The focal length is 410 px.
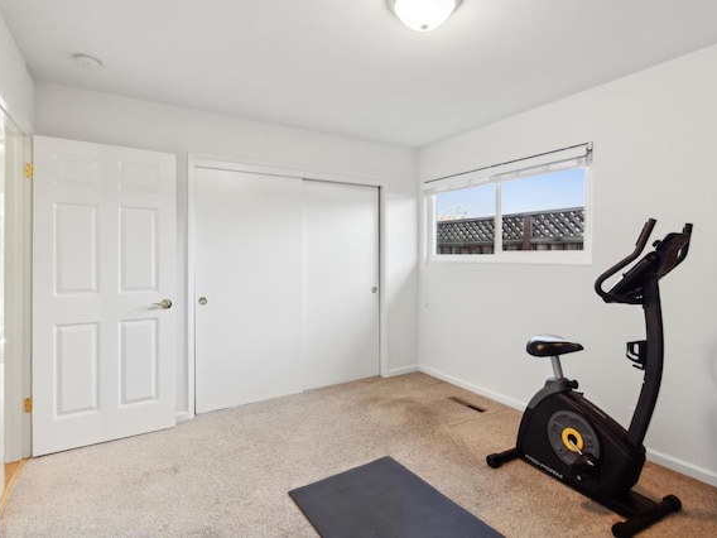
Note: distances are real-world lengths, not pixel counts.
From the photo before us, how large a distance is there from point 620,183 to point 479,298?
1.46 meters

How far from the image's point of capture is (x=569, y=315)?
9.62 feet

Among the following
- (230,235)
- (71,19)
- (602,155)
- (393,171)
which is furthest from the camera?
(393,171)

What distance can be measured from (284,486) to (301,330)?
5.41ft

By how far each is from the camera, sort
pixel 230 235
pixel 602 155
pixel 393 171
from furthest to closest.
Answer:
1. pixel 393 171
2. pixel 230 235
3. pixel 602 155

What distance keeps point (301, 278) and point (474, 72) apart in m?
2.18

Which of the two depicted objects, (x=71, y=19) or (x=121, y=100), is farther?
(x=121, y=100)

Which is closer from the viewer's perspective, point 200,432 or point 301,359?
point 200,432

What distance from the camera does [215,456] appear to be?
8.57 feet

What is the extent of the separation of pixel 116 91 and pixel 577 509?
3.79 meters

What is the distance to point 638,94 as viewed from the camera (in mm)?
2512

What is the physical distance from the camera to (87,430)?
9.12 feet

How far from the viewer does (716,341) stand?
220 cm

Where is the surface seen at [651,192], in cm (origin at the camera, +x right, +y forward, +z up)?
(180, 247, 47)

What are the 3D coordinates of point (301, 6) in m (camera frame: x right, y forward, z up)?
(-0.26, 1.91, 1.21)

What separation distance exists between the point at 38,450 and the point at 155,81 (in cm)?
247

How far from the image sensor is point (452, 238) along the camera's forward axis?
4076 mm

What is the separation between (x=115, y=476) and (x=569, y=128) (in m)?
3.67

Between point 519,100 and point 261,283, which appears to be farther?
point 261,283

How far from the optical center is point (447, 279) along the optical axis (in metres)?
4.02

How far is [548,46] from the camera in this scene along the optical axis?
2.23 m

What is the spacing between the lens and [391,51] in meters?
2.30

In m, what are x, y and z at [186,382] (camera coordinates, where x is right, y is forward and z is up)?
(-1.33, 3.23, -0.88)
